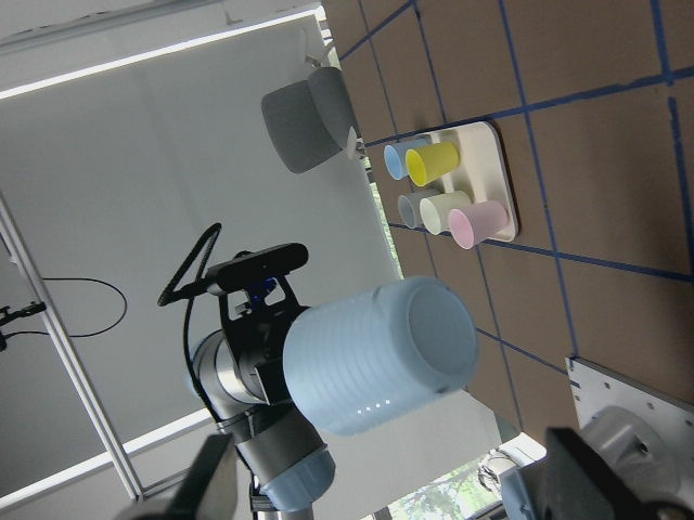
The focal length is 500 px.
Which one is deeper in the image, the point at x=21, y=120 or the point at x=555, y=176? the point at x=21, y=120
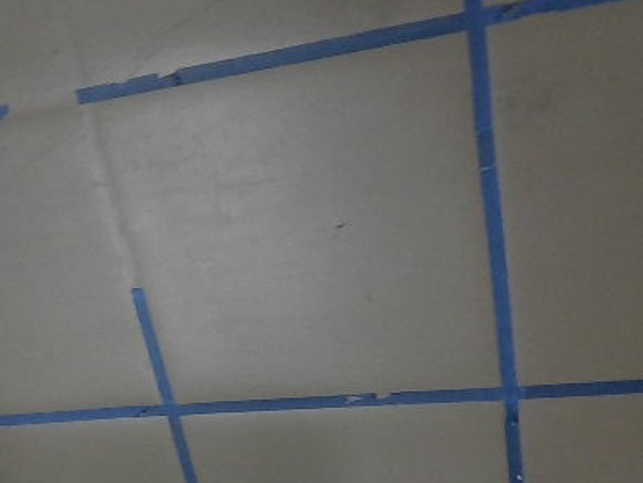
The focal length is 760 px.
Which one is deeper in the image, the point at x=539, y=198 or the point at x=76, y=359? the point at x=76, y=359
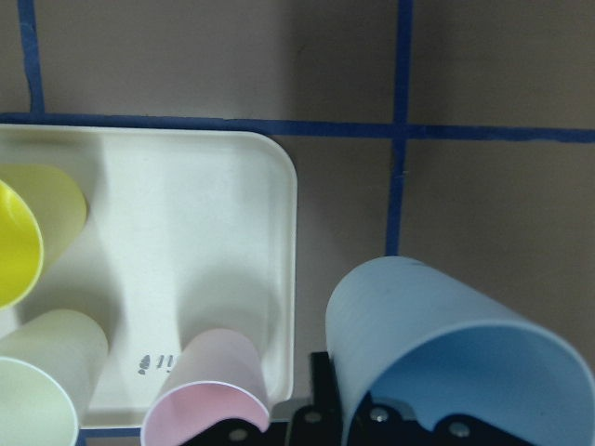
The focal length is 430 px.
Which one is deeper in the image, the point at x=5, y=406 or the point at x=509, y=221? the point at x=509, y=221
